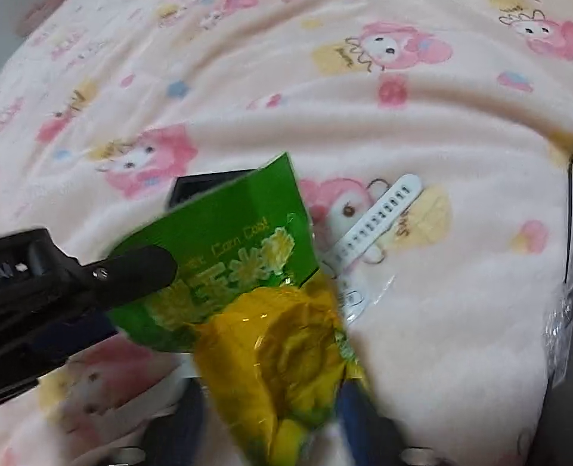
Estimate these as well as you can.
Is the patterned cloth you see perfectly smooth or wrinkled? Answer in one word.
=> Wrinkled
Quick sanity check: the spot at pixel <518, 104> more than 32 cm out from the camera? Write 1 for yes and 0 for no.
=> 0
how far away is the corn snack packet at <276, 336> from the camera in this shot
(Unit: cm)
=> 13.0 cm.
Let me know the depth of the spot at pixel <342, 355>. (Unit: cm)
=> 14.1 cm.
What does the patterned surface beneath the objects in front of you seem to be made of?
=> It seems to be made of soft fabric.
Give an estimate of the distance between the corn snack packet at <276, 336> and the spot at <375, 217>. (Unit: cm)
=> 9.4 cm.
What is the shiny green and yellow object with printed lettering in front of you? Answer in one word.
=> Wrapper
